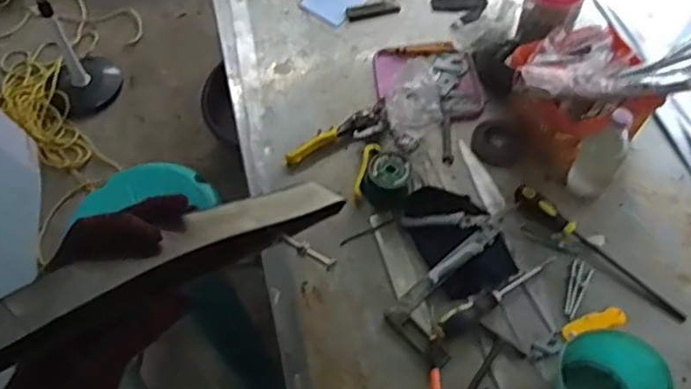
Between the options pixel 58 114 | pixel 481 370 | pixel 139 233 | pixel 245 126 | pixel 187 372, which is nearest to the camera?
pixel 139 233

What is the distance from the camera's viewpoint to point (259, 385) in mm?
1442

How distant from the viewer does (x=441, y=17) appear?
127.7 cm

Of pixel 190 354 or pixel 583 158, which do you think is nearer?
pixel 583 158

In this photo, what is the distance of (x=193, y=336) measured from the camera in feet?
4.926

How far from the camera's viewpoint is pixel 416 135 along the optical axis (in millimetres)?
1093

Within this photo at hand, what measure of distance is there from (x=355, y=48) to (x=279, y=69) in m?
0.157

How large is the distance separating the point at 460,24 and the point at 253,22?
1.382 ft

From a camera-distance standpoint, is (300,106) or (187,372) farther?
(187,372)

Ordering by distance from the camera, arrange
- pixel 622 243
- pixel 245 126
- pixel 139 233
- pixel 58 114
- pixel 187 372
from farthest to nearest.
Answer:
pixel 58 114
pixel 187 372
pixel 245 126
pixel 622 243
pixel 139 233

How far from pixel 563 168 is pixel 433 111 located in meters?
0.240

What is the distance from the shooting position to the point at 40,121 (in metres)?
2.092

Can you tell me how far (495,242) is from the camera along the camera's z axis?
0.972 m

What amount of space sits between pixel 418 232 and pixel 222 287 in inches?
25.72

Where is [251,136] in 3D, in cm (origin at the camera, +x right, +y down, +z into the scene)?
(-17.6, -10.7, 114.4)

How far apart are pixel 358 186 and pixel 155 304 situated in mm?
673

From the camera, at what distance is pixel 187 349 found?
1501mm

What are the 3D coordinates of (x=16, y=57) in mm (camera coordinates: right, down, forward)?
(-1248, -519, 2318)

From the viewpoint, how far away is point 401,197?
1026mm

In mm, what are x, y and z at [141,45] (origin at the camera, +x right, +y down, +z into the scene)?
(-783, -570, 2359)

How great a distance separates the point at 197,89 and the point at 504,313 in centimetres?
155.0

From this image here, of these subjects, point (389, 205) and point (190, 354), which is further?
point (190, 354)

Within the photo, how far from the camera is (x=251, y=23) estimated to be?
1275 millimetres
